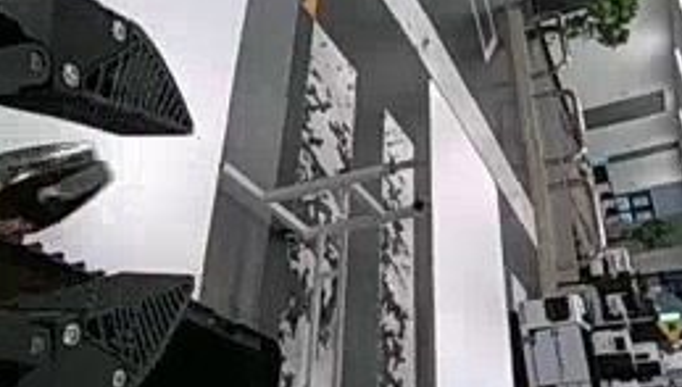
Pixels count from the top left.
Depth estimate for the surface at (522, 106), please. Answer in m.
7.142 m
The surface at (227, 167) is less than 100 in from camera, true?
yes
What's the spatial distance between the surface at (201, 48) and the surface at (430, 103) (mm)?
859 mm
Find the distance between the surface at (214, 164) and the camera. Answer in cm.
64.6 cm
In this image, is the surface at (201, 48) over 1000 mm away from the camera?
no
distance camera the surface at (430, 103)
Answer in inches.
56.4 in
